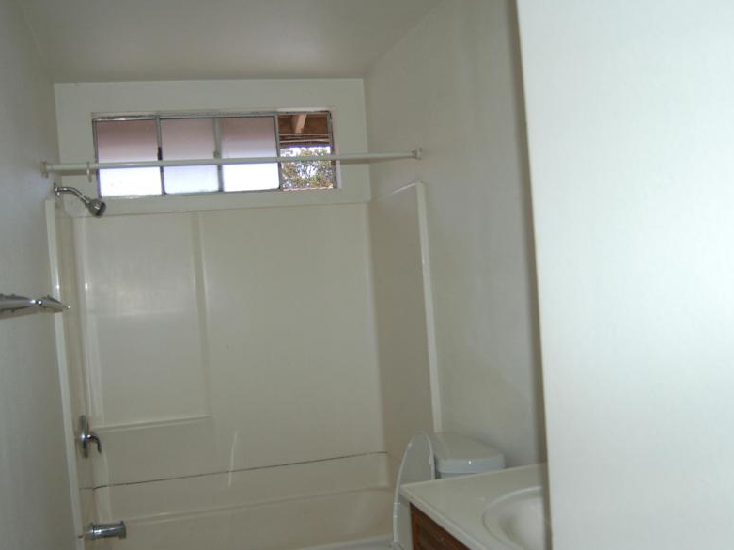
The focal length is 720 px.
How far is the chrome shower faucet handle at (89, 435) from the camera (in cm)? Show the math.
Edge pixels: (84, 415), (97, 452)
Real span ≈ 17.1 cm
Span in pixels = √((97 − 84)² + (452 − 415)²) = 39 px
Depth = focal length × real span ÷ span in pixels = 720 × 17.1 ÷ 39 = 315.7 cm
